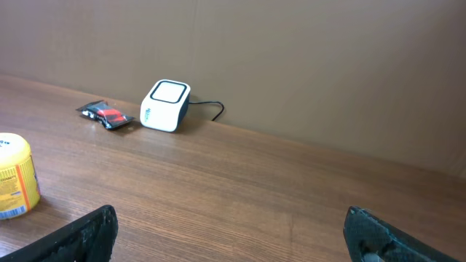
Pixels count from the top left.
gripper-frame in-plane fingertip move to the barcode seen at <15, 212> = 257 millimeters to the left, then 133 millimeters down
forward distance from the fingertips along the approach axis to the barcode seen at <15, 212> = 139 millimeters
